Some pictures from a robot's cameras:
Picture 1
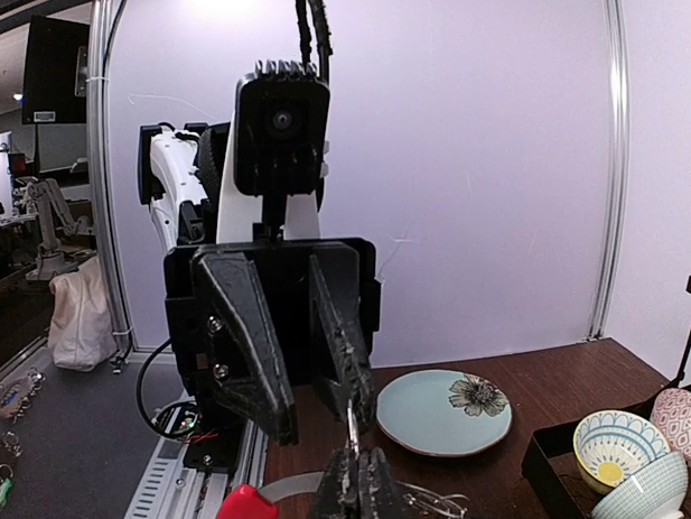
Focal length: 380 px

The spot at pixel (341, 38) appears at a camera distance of 56.3 centimetres.
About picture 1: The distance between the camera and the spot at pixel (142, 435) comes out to 44.5 centimetres.
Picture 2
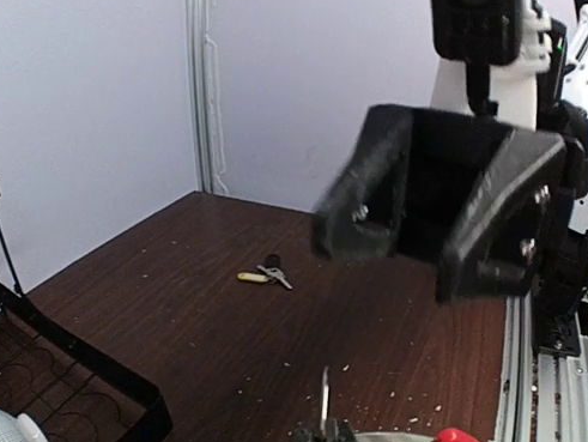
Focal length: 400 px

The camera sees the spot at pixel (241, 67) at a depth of 83.3 centimetres.
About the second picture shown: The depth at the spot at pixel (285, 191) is 90.7 centimetres.
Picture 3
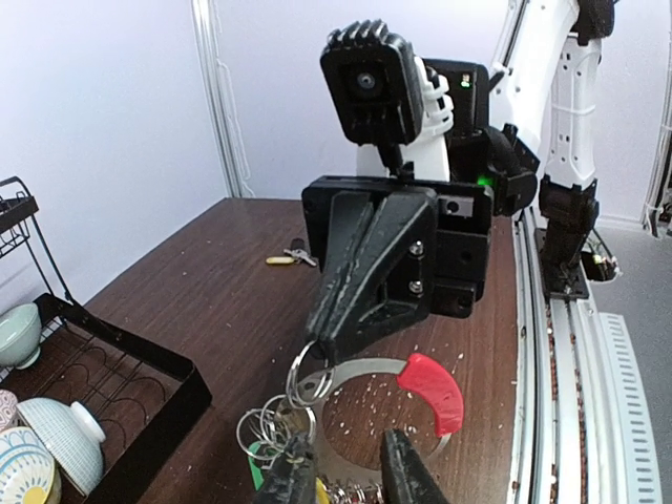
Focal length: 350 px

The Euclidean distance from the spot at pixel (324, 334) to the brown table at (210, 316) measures 41.2 centimetres.
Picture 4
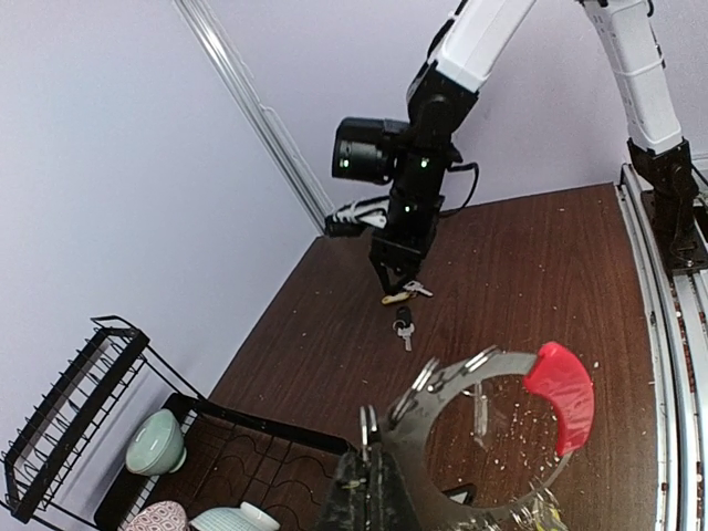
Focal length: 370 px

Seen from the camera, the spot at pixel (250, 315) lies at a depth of 76.4 centimetres.
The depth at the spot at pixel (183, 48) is 65.4 centimetres.
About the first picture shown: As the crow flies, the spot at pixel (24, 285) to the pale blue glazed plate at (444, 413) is 441.1 centimetres.
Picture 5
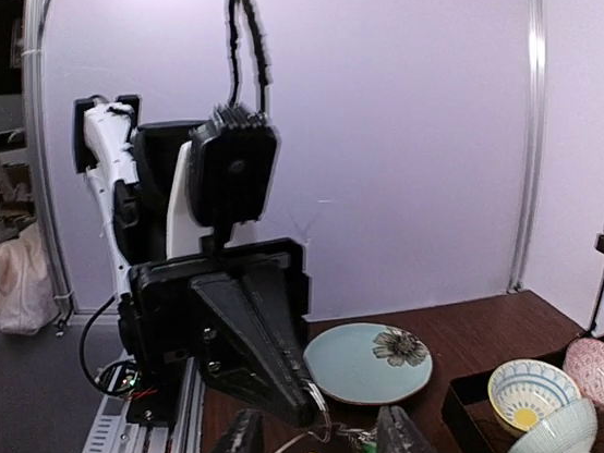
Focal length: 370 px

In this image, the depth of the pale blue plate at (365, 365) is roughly 53.0 centimetres.
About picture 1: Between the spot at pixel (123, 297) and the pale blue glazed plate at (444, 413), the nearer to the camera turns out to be the pale blue glazed plate at (444, 413).
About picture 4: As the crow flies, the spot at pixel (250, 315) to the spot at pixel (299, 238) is 24.4 centimetres.
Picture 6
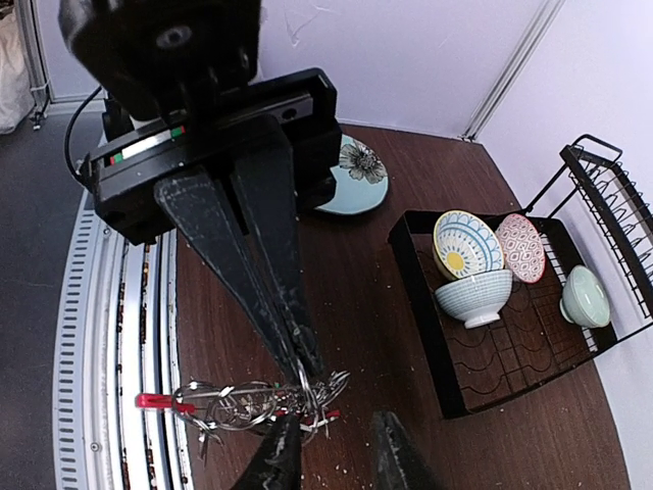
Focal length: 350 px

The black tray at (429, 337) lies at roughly 41.2 centimetres from the camera.
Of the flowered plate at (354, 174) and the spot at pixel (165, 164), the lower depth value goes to the spot at pixel (165, 164).
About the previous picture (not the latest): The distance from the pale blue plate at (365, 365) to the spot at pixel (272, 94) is 47.4 centimetres.
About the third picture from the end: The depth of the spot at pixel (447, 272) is 60.2 centimetres.
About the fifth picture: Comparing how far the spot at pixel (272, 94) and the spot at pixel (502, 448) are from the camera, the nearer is the spot at pixel (502, 448).
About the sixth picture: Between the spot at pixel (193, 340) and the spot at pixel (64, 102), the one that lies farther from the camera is the spot at pixel (64, 102).
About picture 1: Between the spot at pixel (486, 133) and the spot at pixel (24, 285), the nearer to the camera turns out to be the spot at pixel (486, 133).
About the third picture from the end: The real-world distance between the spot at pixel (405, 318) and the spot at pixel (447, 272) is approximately 10.9 centimetres.
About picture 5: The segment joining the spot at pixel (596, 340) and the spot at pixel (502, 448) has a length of 21.5 centimetres.
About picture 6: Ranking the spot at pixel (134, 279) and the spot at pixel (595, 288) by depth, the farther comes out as the spot at pixel (595, 288).
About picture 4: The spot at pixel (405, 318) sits 56.3 centimetres from the camera.
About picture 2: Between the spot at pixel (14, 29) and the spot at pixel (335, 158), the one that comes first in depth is the spot at pixel (14, 29).
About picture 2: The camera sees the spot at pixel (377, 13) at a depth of 65.8 centimetres.
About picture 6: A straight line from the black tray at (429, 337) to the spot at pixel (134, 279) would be 37.7 centimetres long.
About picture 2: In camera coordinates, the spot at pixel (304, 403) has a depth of 39.8 centimetres.
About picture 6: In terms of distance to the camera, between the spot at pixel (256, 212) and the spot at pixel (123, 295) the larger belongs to the spot at pixel (123, 295).
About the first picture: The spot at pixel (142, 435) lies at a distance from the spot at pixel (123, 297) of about 30.3 centimetres.
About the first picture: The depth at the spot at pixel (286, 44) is 55.5 centimetres.
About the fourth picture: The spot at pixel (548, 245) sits 53.3 centimetres from the camera.
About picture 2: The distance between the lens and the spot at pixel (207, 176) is 97.0 centimetres.
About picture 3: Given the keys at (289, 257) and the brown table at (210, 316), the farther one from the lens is the keys.
